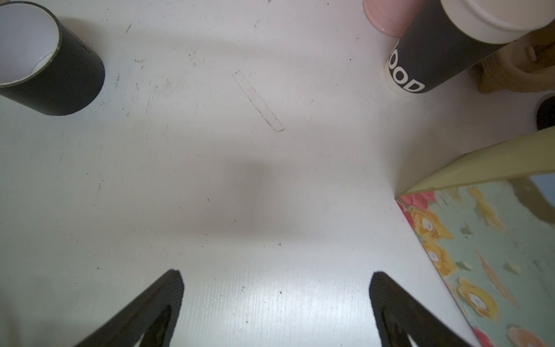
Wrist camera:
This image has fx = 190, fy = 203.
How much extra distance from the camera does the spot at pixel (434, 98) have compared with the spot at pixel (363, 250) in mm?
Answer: Roughly 38 mm farther from the camera.
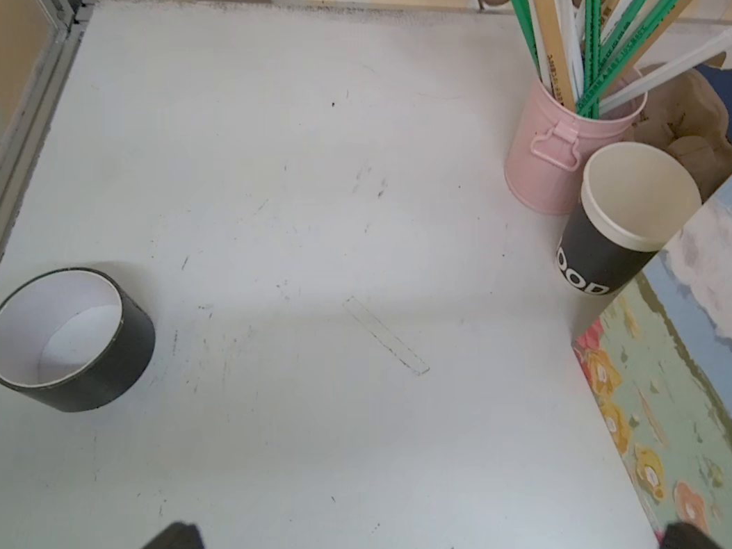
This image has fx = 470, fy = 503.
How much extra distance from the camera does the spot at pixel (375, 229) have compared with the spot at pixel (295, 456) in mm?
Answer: Roughly 90 mm farther from the camera.
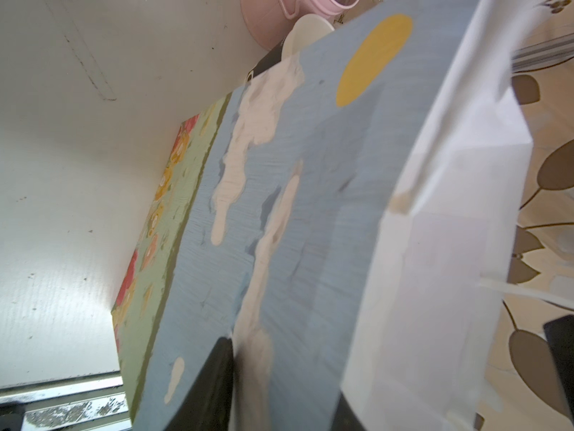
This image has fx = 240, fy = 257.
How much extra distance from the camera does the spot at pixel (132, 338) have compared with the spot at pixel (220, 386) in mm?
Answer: Roughly 92 mm farther from the camera.
